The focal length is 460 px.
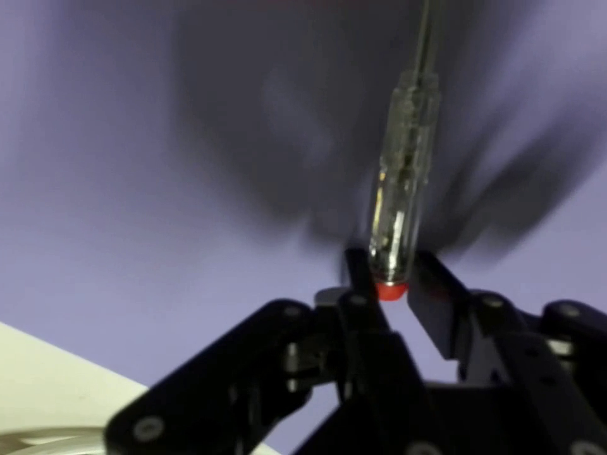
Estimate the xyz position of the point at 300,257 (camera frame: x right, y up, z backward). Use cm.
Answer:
(-0.1, -1.1, -17.6)

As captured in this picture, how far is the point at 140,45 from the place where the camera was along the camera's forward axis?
0.453 ft

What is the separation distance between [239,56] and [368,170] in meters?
0.055

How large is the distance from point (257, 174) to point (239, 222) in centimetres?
2.1

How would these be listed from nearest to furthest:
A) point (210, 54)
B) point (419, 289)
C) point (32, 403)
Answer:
point (210, 54) < point (419, 289) < point (32, 403)

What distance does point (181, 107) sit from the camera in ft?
0.483

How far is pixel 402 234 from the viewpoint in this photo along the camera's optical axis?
156 millimetres

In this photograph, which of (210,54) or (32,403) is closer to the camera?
(210,54)

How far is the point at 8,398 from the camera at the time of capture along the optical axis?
0.226 meters

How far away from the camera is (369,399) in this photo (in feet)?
0.270

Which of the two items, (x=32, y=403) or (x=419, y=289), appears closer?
(x=419, y=289)

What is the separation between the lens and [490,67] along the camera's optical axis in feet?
0.452

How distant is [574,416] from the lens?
0.076 m

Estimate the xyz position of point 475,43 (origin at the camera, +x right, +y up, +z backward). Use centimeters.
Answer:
(5.0, 5.3, -13.4)

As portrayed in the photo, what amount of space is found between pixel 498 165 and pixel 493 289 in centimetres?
5.4

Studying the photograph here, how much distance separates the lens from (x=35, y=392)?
22.3 centimetres

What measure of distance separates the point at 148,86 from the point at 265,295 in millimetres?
89

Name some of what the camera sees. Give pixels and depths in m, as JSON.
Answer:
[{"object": "pen", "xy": [399, 208], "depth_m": 0.152}]
